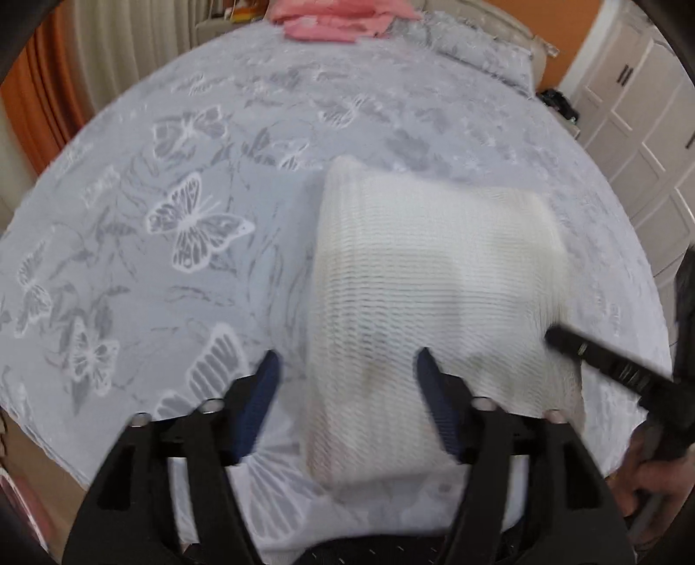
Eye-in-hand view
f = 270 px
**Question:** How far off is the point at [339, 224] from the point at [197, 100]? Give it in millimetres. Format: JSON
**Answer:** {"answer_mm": 401}

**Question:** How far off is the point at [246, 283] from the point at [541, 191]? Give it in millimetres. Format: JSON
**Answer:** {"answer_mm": 503}

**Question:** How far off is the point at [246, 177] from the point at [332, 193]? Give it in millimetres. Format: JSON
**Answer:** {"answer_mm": 118}

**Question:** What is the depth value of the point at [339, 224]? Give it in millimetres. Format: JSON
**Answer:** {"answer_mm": 174}

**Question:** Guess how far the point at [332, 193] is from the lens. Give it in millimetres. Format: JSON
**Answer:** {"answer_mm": 196}

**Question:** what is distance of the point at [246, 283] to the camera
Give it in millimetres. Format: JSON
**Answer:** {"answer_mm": 201}

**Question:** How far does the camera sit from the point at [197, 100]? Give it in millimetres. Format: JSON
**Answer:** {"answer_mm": 326}

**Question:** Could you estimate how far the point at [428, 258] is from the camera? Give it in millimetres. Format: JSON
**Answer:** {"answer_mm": 166}

